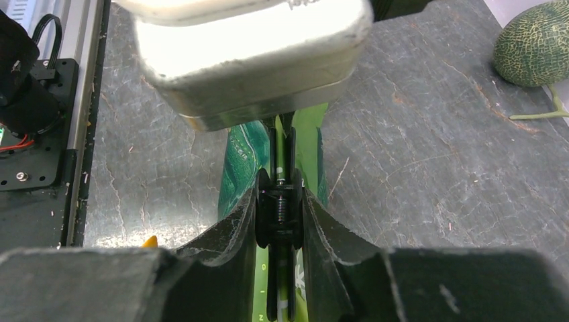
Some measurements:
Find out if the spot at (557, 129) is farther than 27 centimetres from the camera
yep
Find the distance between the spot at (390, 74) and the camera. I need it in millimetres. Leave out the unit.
469
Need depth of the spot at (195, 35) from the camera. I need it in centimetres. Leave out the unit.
4.8
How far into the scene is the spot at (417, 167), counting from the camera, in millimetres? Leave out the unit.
401
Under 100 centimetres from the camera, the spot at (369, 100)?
yep
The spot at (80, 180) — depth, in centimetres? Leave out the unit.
35.7
